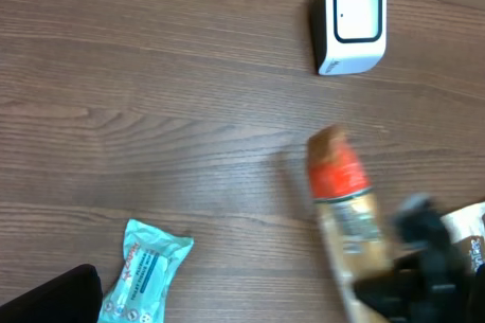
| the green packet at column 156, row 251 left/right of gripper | left |
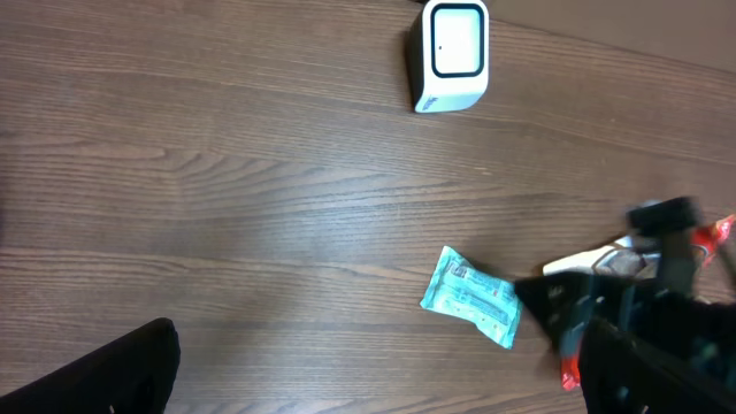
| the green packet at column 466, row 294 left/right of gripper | right |
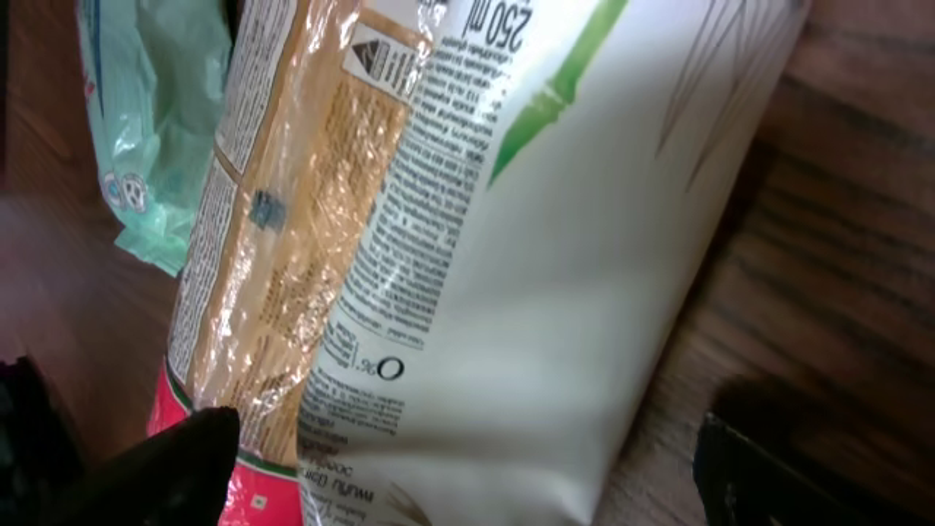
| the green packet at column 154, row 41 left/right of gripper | left |
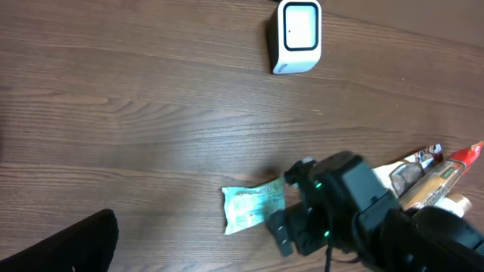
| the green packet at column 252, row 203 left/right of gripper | right |
